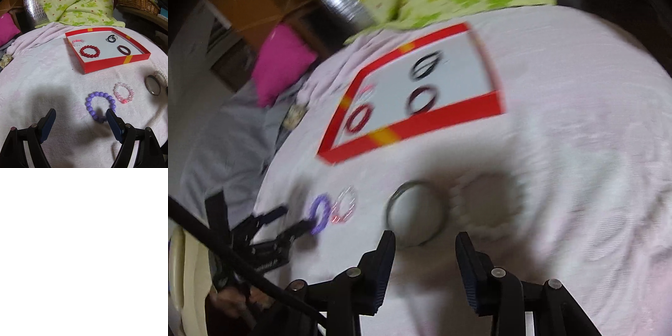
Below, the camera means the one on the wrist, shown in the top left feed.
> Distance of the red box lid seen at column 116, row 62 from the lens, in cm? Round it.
The red box lid seen at column 116, row 62 sits about 18 centimetres away.
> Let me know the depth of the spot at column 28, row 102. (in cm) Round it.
Roughly 15 centimetres.
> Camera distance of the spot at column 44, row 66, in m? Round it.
It's roughly 0.21 metres from the lens.
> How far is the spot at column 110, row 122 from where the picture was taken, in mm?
The depth is 94 millimetres.
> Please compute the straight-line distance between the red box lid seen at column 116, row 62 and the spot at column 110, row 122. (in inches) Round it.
Estimated: 6 inches.
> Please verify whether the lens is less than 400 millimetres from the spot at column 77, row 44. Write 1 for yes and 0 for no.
1
